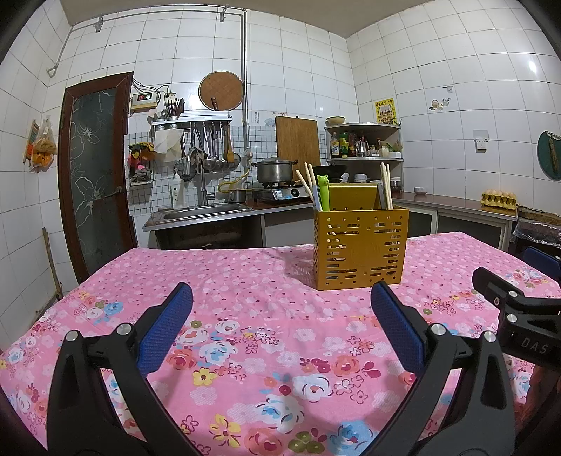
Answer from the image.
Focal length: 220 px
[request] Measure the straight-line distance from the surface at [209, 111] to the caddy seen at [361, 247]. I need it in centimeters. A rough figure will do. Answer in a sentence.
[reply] From the surface at [209, 111] to the caddy seen at [361, 247] it is 156 cm.
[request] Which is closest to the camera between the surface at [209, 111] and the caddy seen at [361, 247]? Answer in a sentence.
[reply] Of the two, the surface at [209, 111] and the caddy seen at [361, 247], the one nearest the camera is the caddy seen at [361, 247].
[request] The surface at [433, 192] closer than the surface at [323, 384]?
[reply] nope
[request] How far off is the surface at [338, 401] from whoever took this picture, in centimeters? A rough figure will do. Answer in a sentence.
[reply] The camera's distance to the surface at [338, 401] comes out to 14 cm.
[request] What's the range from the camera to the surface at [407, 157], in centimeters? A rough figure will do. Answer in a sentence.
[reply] The estimated depth of the surface at [407, 157] from the camera is 173 cm.
